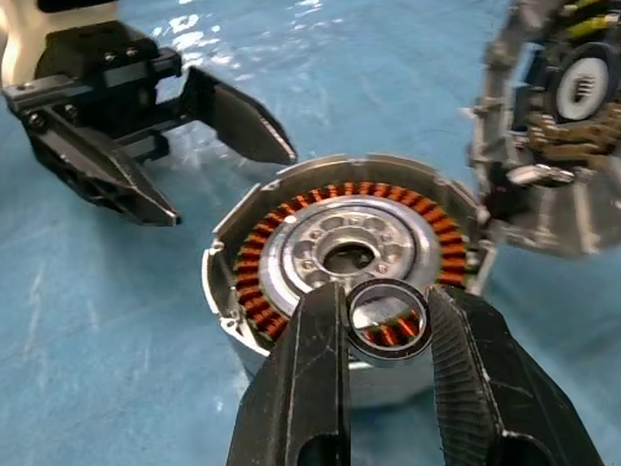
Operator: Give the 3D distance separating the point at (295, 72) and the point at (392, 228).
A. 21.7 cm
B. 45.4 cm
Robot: A.
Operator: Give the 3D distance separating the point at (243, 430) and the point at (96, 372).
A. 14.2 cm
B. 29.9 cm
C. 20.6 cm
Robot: A.
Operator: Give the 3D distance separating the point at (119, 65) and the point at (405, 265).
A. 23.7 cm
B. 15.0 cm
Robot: B.
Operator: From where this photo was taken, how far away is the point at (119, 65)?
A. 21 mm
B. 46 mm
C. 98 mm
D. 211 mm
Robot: D.
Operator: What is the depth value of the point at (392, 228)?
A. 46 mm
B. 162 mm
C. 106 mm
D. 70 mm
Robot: B.
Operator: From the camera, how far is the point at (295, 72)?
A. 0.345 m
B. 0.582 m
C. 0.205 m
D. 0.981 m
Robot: A.
